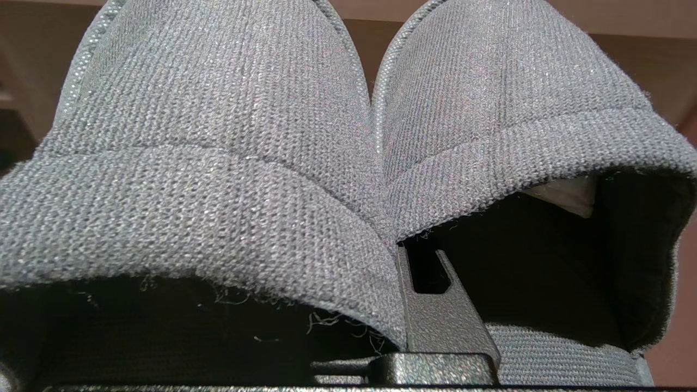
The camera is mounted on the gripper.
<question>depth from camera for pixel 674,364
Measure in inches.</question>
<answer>23.3 inches</answer>
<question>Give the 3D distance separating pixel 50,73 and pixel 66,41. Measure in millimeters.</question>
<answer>82 millimeters</answer>
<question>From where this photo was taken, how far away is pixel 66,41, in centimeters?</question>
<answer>70.7 centimeters</answer>
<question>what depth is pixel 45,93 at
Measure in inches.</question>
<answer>26.5 inches</answer>
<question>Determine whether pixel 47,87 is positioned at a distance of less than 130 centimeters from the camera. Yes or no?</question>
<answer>Yes</answer>
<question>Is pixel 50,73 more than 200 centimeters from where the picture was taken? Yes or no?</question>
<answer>No</answer>
